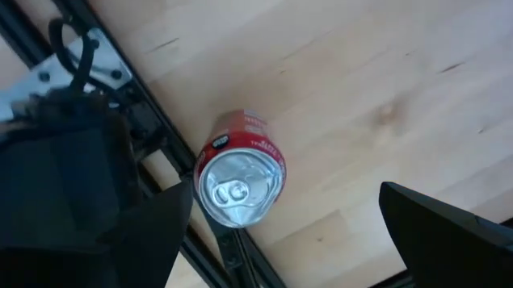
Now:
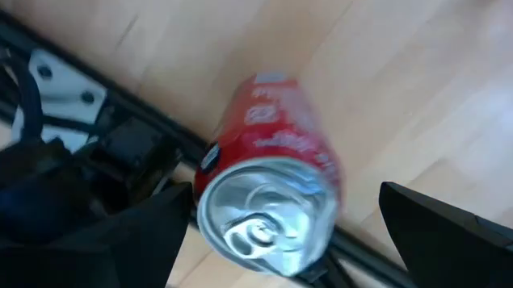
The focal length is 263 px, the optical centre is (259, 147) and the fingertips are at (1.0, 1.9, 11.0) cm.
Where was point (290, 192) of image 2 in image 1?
[262, 171]
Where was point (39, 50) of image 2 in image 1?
[97, 28]
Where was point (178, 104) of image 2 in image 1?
[175, 105]
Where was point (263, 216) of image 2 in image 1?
[242, 181]
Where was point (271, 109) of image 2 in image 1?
[259, 130]
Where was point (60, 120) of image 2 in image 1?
[97, 82]
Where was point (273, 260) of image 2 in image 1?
[235, 211]
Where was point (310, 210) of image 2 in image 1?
[270, 184]
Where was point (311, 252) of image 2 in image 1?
[258, 213]
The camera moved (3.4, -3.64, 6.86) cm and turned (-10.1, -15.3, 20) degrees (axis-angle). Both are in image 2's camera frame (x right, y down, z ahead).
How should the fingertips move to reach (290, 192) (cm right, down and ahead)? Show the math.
Same point in image 1: (262, 171)
Lens distortion: small
Corrected for the turn = (262, 171) rotated by (10.1, 15.3, -20) degrees = (333, 110)
Disparity in y = 110 - 192 = -82 px
Pixels from centre = 110 - 147 = -37 px
Depth = (focal length * move down - pixels from centre * move ahead) / disparity = (263 * (-3.64) - (-37) * 6.86) / (-82) = (-957.32 - (-253.82)) / (-82) = -703.5 / (-82) = 8.6 cm
Right of the camera = (x - centre x) * depth / focal length = (290 - 259) * 8.6 / 263 = 1.0 cm
Down from the camera = (y - centre y) * depth / focal length = (192 - 147) * 8.6 / 263 = 1.5 cm
Offset = (right, down, depth) - fingertips = (1.0, 1.5, 8.6) - (1.0, 1.9, 11.0) = (0.0, -0.4, -2.4) cm
If I closed now, would that point be between the fingertips? maybe
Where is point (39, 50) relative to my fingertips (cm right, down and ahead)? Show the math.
Same point in image 1: (97, 28)
Lens distortion: small
Corrected for the turn = (97, 28) rotated by (10.1, 15.3, -20) degrees = (138, 39)
Disparity in x = 138 - 39 = 99 px
Pixels from centre = 138 - 259 = -121 px
Depth = (focal length * move right - pixels from centre * move ahead) / disparity = (263 * 3.4 - (-121) * 6.86) / 99 = (894.2 - (-830.06)) / 99 = 1724.26 / 99 = 17.4 cm
Right of the camera: about -14.8 cm
Down from the camera: about -6.5 cm
Offset = (right, down, depth) - fingertips = (-14.8, -6.5, 17.4) - (1.0, 1.9, 11.0) = (-15.8, -8.4, 6.4) cm
If I closed now, would that point be between the fingertips? no
